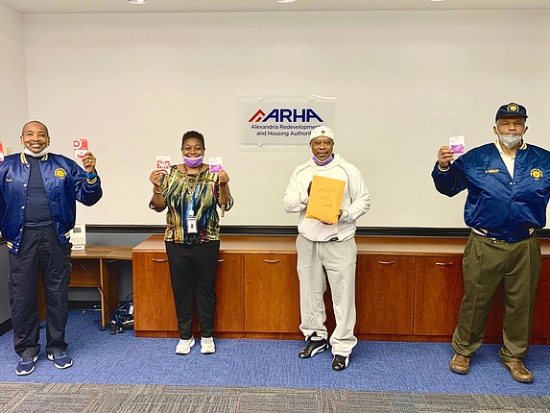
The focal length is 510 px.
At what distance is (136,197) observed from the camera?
473 centimetres

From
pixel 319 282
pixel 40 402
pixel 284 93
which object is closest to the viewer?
pixel 40 402

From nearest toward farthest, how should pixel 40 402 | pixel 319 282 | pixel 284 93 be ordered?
pixel 40 402, pixel 319 282, pixel 284 93

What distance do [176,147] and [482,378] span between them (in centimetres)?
308

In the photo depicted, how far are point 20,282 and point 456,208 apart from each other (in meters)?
3.51

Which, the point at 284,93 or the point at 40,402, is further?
the point at 284,93

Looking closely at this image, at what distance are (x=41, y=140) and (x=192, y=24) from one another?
1.74m

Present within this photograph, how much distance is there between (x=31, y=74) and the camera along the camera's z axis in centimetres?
461

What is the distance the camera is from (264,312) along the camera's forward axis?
411 cm

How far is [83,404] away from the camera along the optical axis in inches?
122

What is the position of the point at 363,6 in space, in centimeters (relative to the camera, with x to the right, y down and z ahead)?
(73, -164, 421)

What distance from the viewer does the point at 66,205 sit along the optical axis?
355 cm

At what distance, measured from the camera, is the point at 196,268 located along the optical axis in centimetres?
381

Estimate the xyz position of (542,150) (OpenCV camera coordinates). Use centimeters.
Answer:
(177, -37, 338)

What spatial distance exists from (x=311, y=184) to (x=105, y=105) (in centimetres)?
222

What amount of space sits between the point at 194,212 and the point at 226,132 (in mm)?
1148

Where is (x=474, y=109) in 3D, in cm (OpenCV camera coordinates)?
(171, -83, 439)

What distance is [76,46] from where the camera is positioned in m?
4.55

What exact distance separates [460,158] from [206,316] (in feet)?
7.09

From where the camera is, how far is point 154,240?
4509 millimetres

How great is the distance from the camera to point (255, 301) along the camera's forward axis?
13.5 ft

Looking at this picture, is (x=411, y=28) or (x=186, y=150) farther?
(x=411, y=28)

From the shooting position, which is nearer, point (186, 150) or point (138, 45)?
point (186, 150)
